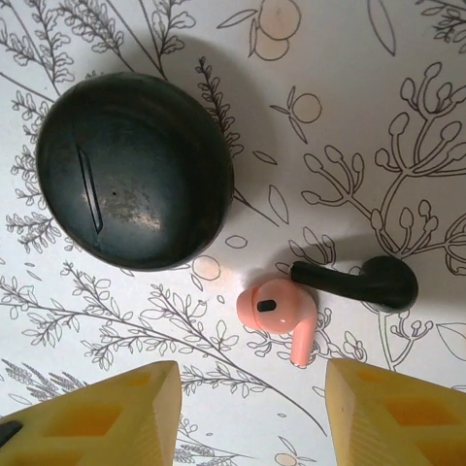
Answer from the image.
Query: What's the left-right separation from the fingertips to the loose pink bud near (277,309)?
Result: 0.7 cm to the right
Query: How far apart are the fingertips and the black bud near (362,282)?
Result: 3.7 cm
Query: For this image, determine the depth of the loose pink bud near (277,309).
Result: 10.2 cm
Query: Is the loose pink bud near (277,309) higher or lower than the gripper's aim point in the wrist camera, and by what distance?
Result: 1.0 cm up
